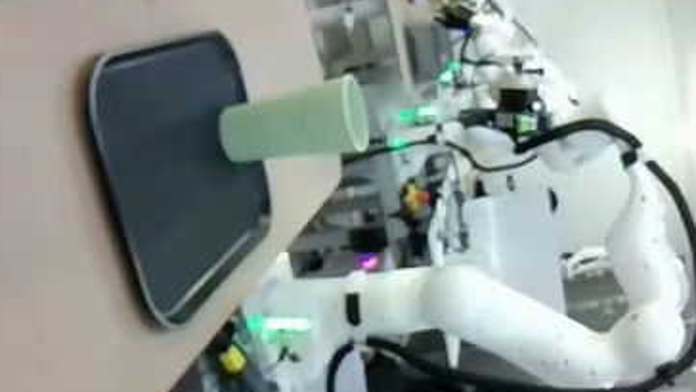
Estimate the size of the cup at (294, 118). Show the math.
Real size ~ 16.8 cm
Opposite edges: (221, 125), (366, 112)
Size in the image = sqrt((366 - 221)**2 + (125 - 112)**2) = 146 px
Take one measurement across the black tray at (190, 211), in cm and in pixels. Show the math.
Real size ~ 26.0 cm
Opposite edges: (153, 48), (211, 294)
Size in the image = sqrt((211 - 153)**2 + (294 - 48)**2) = 253 px
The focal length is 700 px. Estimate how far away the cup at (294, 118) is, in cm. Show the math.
Distance from the camera = focal length * real size / size in the image = 700 * 16.8 / 146 = 80.5 cm
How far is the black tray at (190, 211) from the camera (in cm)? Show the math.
Distance from the camera = focal length * real size / size in the image = 700 * 26.0 / 253 = 71.9 cm
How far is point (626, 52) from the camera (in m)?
4.942
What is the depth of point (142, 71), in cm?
65.8
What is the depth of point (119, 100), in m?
0.614
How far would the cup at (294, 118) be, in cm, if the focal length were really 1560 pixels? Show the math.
Distance from the camera = focal length * real size / size in the image = 1560 * 16.8 / 146 = 179.5 cm
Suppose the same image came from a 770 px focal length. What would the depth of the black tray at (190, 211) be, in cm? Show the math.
Distance from the camera = focal length * real size / size in the image = 770 * 26.0 / 253 = 79.1 cm
